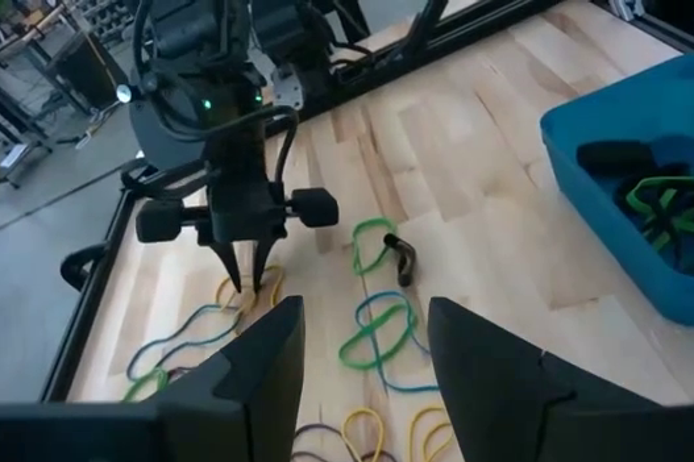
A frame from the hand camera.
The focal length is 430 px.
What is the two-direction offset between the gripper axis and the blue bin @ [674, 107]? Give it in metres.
It's 0.274 m right and 0.040 m up.
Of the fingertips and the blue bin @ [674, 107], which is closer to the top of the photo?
The blue bin @ [674, 107] is nearer the top of the photo than the fingertips.
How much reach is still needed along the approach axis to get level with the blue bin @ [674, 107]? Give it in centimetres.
That'd be 26.9 cm.
